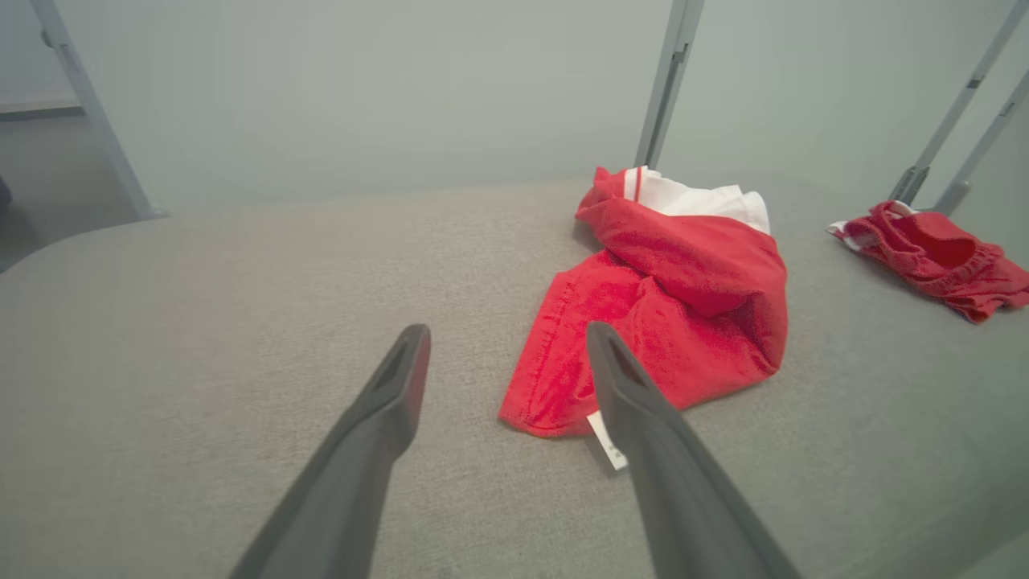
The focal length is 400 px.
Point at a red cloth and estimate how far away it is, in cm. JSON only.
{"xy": [684, 282], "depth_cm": 28.2}
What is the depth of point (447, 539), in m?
0.197
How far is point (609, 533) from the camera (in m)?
0.206
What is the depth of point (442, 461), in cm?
22.1
